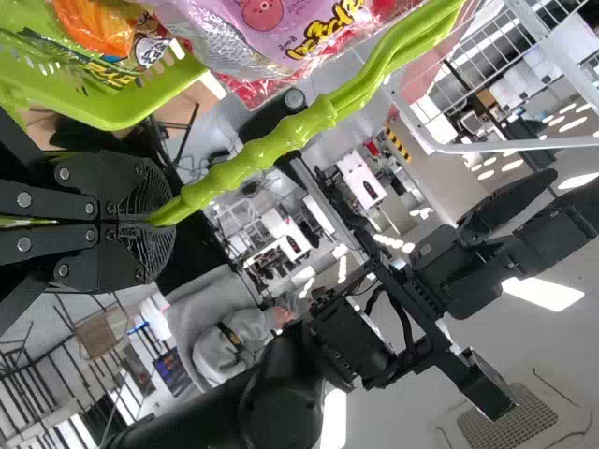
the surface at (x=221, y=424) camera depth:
13 in.
